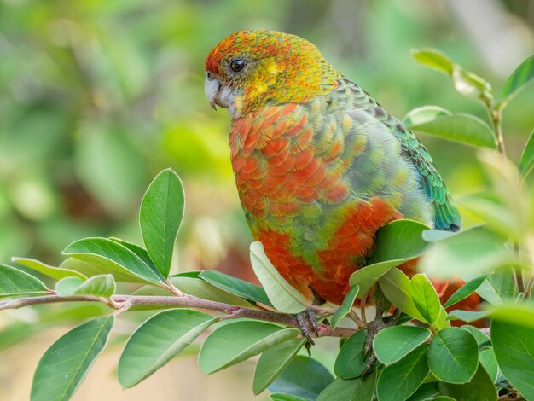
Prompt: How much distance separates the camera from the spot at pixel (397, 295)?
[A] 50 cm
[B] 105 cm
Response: A

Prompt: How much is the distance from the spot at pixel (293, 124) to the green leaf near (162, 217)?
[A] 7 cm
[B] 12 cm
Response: B

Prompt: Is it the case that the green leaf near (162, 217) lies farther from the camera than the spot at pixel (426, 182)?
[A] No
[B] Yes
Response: A

